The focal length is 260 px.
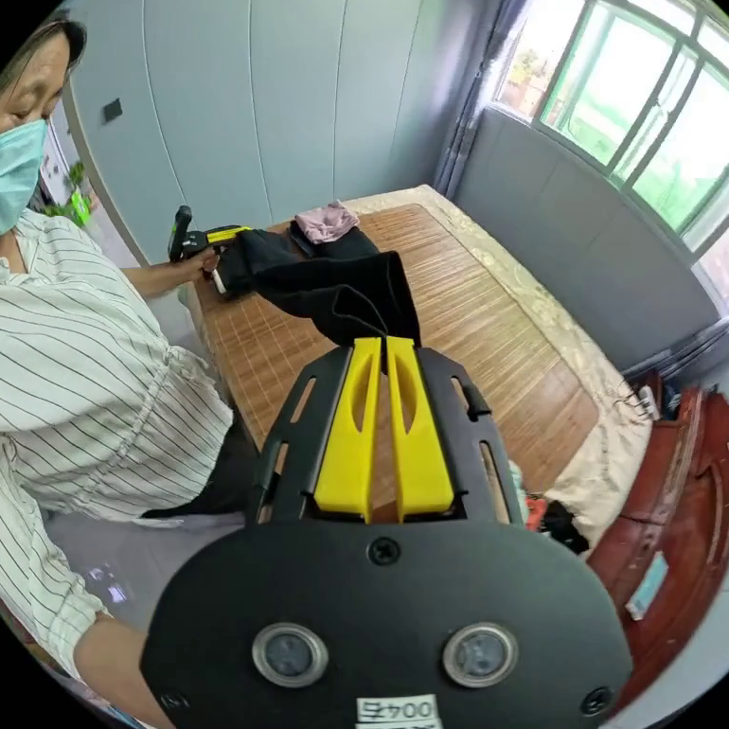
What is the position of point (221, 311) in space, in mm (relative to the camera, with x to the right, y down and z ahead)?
(-687, -244, 1147)

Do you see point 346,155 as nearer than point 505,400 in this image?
No

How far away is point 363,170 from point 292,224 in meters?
1.340

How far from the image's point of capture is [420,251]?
1465 millimetres

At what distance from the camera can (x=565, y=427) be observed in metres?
1.033

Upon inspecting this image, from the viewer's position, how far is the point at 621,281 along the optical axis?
52.42 inches

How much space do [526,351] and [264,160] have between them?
219.4 centimetres

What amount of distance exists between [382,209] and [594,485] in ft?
6.532

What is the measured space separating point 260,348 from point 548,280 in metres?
2.332

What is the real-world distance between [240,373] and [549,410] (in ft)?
4.664

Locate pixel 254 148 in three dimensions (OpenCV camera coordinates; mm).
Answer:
(-833, -1507, 1409)

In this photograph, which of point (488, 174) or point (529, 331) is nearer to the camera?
point (529, 331)

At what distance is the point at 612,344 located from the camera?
1.627 meters

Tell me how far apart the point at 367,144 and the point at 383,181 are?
46.6 cm

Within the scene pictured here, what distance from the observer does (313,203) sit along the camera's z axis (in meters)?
2.099

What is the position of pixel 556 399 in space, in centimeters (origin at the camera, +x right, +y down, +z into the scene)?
(95.6, 18.7, 110.1)

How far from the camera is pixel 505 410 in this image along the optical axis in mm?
1073

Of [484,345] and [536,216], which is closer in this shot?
[484,345]

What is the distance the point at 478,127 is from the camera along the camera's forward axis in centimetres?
166.4

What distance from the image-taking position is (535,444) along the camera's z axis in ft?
3.275

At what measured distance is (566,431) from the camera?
40.40 inches
